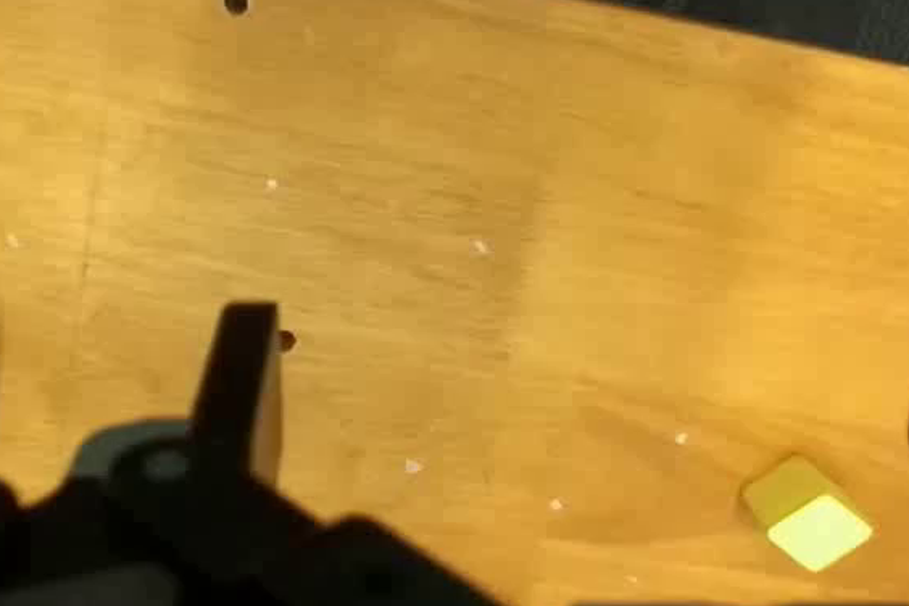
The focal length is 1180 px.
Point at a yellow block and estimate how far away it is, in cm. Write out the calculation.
Pixel: (811, 519)
Opposite edges: (769, 473), (840, 556)
Size in pixels = √((840 - 769)² + (556 - 473)²) = 109 px
True size ≈ 4.2 cm
Depth = focal length · true size / size in pixels = 1180 · 4.2 / 109 = 45.5 cm
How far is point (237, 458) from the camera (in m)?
0.119
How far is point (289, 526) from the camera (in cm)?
10.0
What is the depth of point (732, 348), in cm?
46.1
